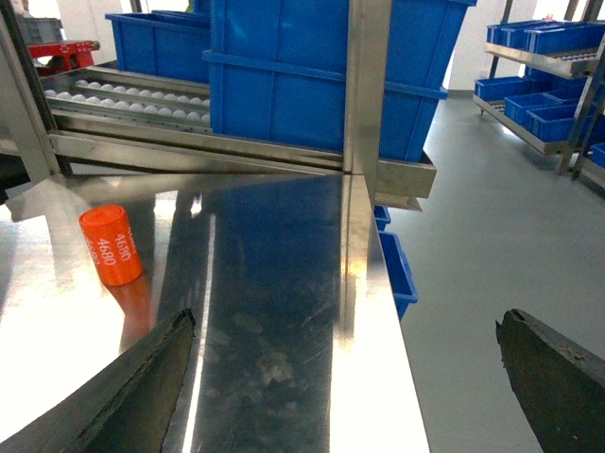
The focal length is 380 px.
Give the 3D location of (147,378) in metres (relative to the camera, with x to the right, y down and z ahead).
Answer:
(-0.035, 0.031, 0.081)

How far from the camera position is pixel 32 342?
0.36 metres

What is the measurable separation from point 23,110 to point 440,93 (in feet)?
2.52

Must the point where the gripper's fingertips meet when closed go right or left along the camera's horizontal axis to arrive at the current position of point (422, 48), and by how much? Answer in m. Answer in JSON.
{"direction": "right", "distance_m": 0.198}

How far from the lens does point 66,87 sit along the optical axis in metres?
1.04

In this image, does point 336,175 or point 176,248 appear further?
point 336,175

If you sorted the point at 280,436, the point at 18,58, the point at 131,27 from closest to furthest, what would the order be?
the point at 280,436
the point at 18,58
the point at 131,27

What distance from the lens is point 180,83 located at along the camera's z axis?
114.3 centimetres

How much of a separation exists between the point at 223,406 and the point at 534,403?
26.7cm

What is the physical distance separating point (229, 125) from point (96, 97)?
1.606ft

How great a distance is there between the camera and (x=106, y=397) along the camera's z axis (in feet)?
0.23

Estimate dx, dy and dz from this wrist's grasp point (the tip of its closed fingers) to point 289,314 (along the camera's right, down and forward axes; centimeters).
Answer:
(-3.0, 6.2, 29.7)

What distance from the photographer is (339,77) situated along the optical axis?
0.72m

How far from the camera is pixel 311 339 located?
36.8 centimetres

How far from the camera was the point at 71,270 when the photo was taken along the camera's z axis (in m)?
0.47

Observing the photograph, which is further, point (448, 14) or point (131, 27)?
point (131, 27)

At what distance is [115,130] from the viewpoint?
762 millimetres

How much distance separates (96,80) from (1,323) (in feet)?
3.19

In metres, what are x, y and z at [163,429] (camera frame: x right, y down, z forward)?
(-0.035, 0.046, 0.089)

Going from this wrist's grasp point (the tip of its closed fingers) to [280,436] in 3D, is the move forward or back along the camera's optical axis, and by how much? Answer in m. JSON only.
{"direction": "forward", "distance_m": 0.181}

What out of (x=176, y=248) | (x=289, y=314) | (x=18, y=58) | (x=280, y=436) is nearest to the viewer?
(x=280, y=436)

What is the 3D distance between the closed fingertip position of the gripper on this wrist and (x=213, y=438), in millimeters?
236

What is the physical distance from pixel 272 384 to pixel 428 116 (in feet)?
2.05

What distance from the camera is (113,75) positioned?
1128 mm

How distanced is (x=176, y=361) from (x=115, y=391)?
0.02 metres

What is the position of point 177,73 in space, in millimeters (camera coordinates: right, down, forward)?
(-413, -506, 1178)
